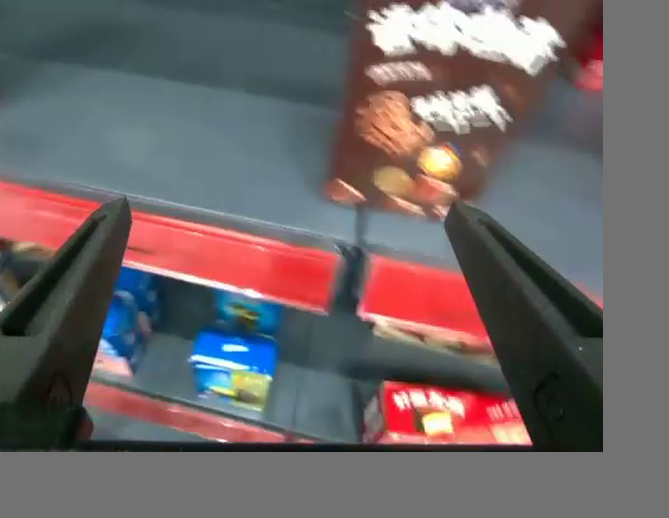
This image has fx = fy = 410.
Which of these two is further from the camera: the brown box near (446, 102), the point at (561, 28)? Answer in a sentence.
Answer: Between the brown box near (446, 102) and the point at (561, 28), the greater distance from the camera belongs to the brown box near (446, 102).
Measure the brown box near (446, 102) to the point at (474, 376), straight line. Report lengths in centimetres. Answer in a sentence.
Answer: Taking depth into account, the brown box near (446, 102) and the point at (474, 376) are 58.1 centimetres apart.
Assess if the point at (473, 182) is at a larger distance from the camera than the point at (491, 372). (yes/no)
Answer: No.
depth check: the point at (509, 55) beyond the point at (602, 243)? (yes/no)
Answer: No.
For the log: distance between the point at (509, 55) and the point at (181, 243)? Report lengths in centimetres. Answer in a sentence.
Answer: As the crow flies, the point at (509, 55) to the point at (181, 243) is 19.7 centimetres.
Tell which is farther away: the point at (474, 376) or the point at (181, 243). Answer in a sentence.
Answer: Of the point at (474, 376) and the point at (181, 243), the one sitting further away is the point at (474, 376).
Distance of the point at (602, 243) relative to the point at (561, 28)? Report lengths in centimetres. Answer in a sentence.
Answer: From the point at (561, 28) to the point at (602, 243) it is 15.1 centimetres.
